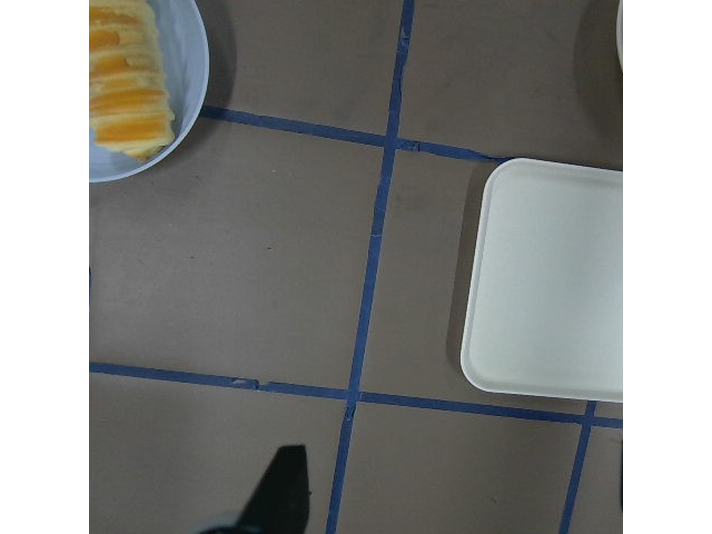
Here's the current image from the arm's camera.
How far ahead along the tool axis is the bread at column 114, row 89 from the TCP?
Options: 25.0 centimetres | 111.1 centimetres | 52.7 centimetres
25.0 centimetres
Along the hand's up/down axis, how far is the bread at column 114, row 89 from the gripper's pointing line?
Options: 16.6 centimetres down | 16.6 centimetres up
16.6 centimetres up
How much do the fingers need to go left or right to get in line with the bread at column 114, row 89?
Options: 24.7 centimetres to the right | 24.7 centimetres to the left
24.7 centimetres to the left
